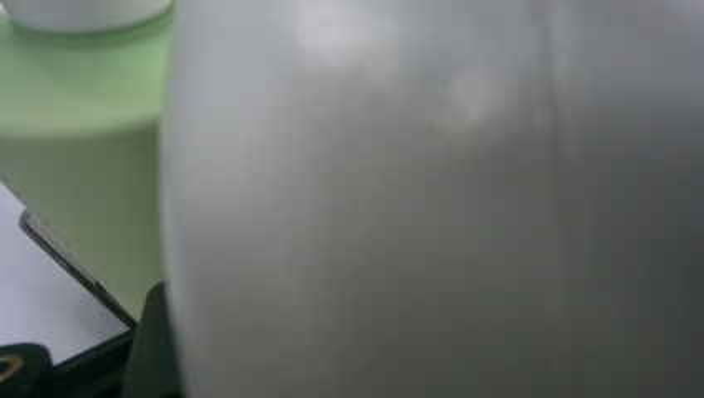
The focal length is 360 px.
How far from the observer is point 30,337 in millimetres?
221

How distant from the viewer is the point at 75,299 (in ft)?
0.78

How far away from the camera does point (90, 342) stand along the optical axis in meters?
0.22

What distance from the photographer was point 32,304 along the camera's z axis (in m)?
0.23

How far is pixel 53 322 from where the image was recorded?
22.7cm

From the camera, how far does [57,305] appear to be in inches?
9.24

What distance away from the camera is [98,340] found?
8.73 inches

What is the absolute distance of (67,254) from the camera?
0.575 ft

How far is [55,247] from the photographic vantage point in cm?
17.7
